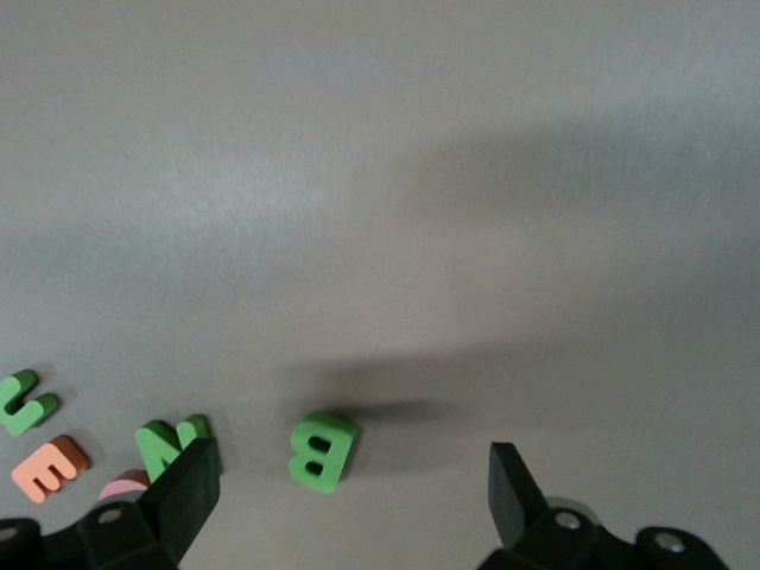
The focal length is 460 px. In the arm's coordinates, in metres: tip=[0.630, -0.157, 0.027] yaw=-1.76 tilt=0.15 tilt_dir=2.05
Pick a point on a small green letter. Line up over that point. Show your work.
Small green letter: at (323, 438)
Going straight down, the gripper lands at: (368, 422)
Error right in the picture ≈ -0.020 m
Error up in the picture ≈ -0.009 m
Picture right, in the arm's axes = (cos(yaw), sin(yaw)) = (cos(-1.76), sin(-1.76)) = (-0.188, -0.982)
Picture up, in the arm's axes = (-sin(yaw), cos(yaw)) = (0.982, -0.188)
Move = error right * picture right + error up * picture up = -0.020 * (-0.188, -0.982) + (-0.009) * (0.982, -0.188) = (-0.005, 0.021) m
Goal = tip + move = (0.630, -0.157) + (-0.005, 0.021) = (0.625, -0.136) m
Distance to move = sqrt((-0.005)^2 + 0.021^2) = 0.022 m
Already lined up (within 0.02 m)? 0.022 >= 0.02, so no
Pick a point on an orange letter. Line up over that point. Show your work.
Orange letter: at (59, 460)
Going straight down, the gripper lands at: (368, 422)
Error right in the picture ≈ -0.143 m
Error up in the picture ≈ -0.022 m
Picture right, in the arm's axes = (cos(yaw), sin(yaw)) = (cos(-1.76), sin(-1.76)) = (-0.188, -0.982)
Picture up, in the arm's axes = (-sin(yaw), cos(yaw)) = (0.982, -0.188)
Move = error right * picture right + error up * picture up = -0.143 * (-0.188, -0.982) + (-0.022) * (0.982, -0.188) = (0.005, 0.145) m
Goal = tip + move = (0.630, -0.157) + (0.005, 0.145) = (0.635, -0.012) m
Distance to move = sqrt(0.005^2 + 0.145^2) = 0.145 m
Already lined up (within 0.02 m)? 0.145 >= 0.02, so no
